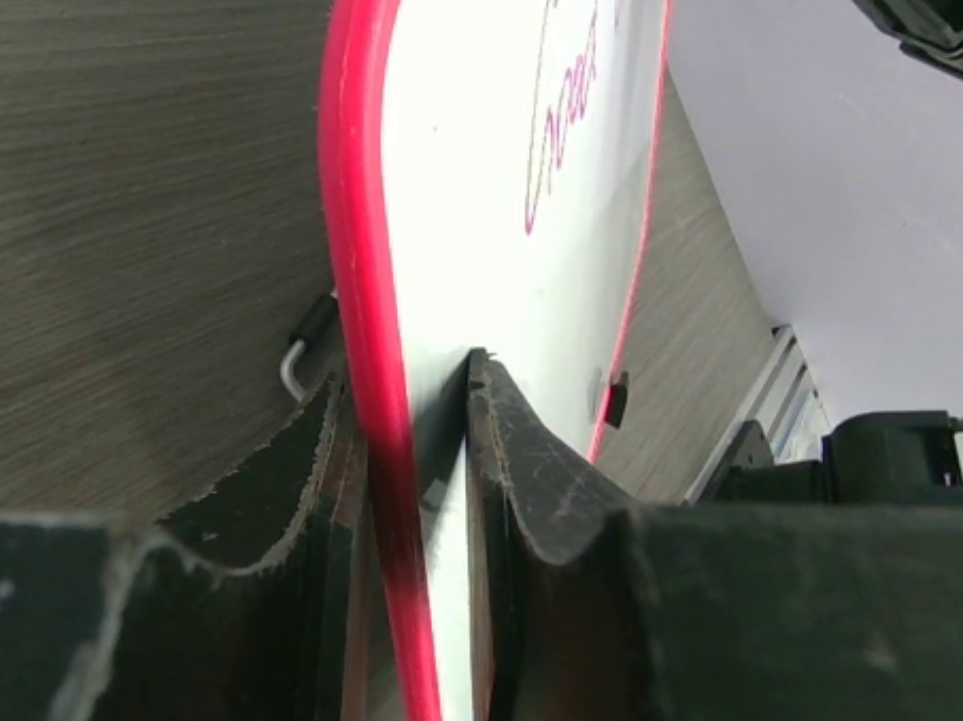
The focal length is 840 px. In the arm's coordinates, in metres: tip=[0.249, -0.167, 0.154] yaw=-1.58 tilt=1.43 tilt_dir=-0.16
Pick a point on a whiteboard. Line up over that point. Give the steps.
Whiteboard: pixel (496, 56)
Where the gripper would land: (47, 499)
Offset right in the picture ≈ -0.016 m (measured parallel to the ground, though from here the point appears right of the landing spot)
Offset up in the picture ≈ 0.043 m
Picture right, in the arm's axes = (cos(yaw), sin(yaw)) = (cos(-1.58), sin(-1.58)) = (-0.009, -1.000)
Picture up, in the arm's axes = (-sin(yaw), cos(yaw)) = (1.000, -0.009)
Move = offset right × picture right + offset up × picture up = -0.016 × (-0.009, -1.000) + 0.043 × (1.000, -0.009) = (0.043, 0.016) m
New position = tip + move = (0.249, -0.167) + (0.043, 0.016) = (0.292, -0.151) m
Distance to move = √(0.043² + 0.016²) = 0.046 m
Lined up before the move (within 0.02 m)? 0.046 ≥ 0.02, so no
